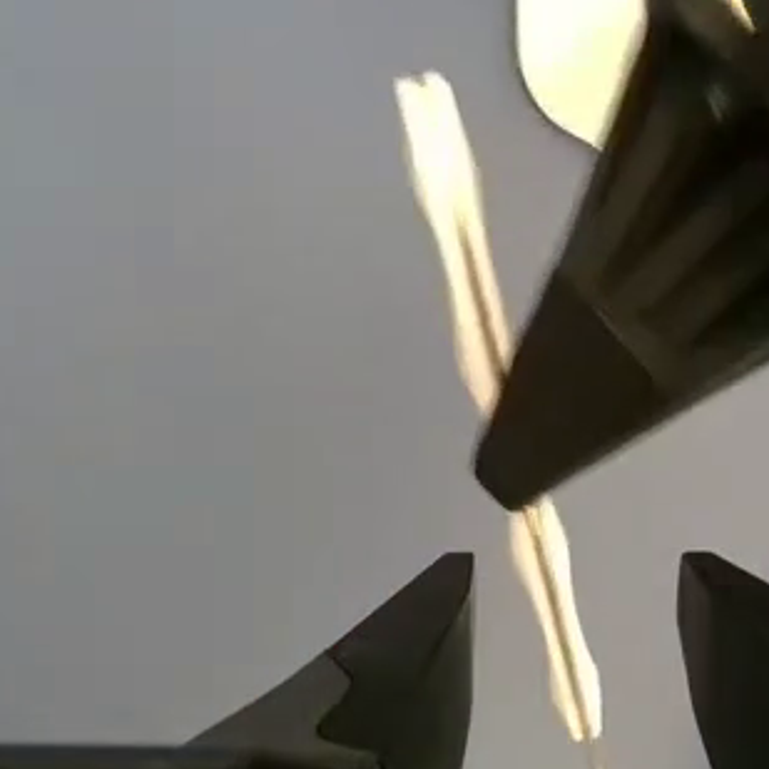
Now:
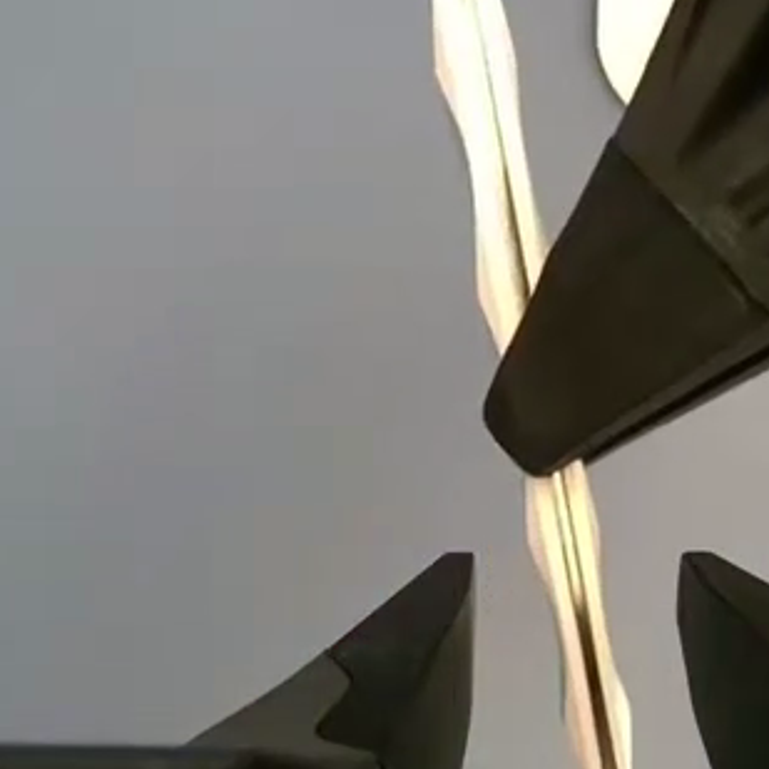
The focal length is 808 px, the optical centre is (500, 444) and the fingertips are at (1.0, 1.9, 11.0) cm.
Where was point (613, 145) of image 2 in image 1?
[558, 276]
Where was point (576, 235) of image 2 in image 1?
[534, 342]
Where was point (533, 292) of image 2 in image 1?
[505, 375]
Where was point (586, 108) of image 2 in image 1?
[527, 144]
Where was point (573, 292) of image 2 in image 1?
[534, 384]
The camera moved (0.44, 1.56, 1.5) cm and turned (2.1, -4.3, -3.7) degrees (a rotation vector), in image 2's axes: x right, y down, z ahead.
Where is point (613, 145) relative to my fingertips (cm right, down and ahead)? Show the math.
Match in image 1: (558, 276)
Lens distortion: small
Corrected for the turn = (558, 276) rotated by (-2.1, 4.3, 3.7) degrees = (629, 311)
Shift in y = 311 − 145 = 166 px
Pixels from centre = 311 − 444 = -133 px
Depth = (focal length × move down − pixels from centre × move ahead) / shift = (808 × 1.56 − (-133) × 1.5) / 166 = (1260.48 − (-199.5)) / 166 = 1459.98 / 166 = 8.8 cm
Right of the camera = (x − centre x) × depth / focal length = (613 − 500) × 8.8 / 808 = 1.2 cm
Down from the camera = (y − centre y) × depth / focal length = (145 − 444) × 8.8 / 808 = -3.3 cm
Offset = (right, down, depth) − fingertips = (1.2, -3.3, 8.8) − (1.0, 1.9, 11.0) = (0.2, -5.2, -2.2) cm
Between the fingers? no
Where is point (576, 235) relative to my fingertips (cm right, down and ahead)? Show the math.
Match in image 1: (534, 342)
Lens distortion: small
Corrected for the turn = (534, 342) rotated by (-2.1, 4.3, 3.7) degrees = (600, 376)
Shift in y = 376 − 235 = 141 px
Pixels from centre = 376 − 444 = -68 px
Depth = (focal length × move down − pixels from centre × move ahead) / shift = (808 × 1.56 − (-68) × 1.5) / 141 = (1260.48 − (-102)) / 141 = 1362.48 / 141 = 9.7 cm
Right of the camera = (x − centre x) × depth / focal length = (576 − 500) × 9.7 / 808 = 0.9 cm
Down from the camera = (y − centre y) × depth / focal length = (235 − 444) × 9.7 / 808 = -2.5 cm
Offset = (right, down, depth) − fingertips = (0.9, -2.5, 9.7) − (1.0, 1.9, 11.0) = (-0.1, -4.4, -1.3) cm
Between the fingers? no
